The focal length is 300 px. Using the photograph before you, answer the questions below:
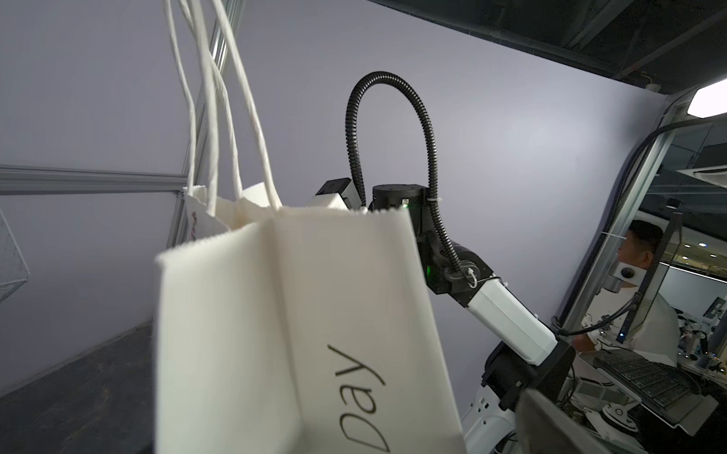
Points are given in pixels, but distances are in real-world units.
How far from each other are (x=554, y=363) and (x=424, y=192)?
0.997 feet

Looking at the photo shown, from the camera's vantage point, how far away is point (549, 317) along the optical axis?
709 mm

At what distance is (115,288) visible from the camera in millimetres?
714

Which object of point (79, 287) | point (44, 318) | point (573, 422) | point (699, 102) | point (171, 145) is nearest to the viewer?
point (573, 422)

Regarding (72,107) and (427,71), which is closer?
(72,107)

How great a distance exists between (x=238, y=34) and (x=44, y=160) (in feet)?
1.631

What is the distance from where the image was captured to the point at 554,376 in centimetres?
41.5

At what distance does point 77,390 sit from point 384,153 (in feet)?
2.600

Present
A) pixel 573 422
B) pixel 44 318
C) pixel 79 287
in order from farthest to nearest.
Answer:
pixel 79 287 > pixel 44 318 > pixel 573 422

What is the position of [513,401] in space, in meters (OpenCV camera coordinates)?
(0.213, 0.232, 0.419)

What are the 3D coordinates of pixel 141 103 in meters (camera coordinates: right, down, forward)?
(-0.467, -0.243, 0.645)

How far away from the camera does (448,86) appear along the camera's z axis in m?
0.708

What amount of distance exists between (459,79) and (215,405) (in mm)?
772

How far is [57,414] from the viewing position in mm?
533

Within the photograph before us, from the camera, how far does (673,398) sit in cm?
59.2

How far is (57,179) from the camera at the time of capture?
52.4 cm

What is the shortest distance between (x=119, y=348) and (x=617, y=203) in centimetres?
118.4

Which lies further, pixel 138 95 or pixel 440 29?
pixel 440 29

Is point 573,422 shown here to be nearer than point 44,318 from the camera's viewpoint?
Yes

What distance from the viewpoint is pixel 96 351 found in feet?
2.254

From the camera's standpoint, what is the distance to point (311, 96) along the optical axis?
76.5 centimetres

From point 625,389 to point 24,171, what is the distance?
1114 mm

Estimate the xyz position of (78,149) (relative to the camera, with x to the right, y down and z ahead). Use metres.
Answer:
(-0.519, -0.131, 0.556)
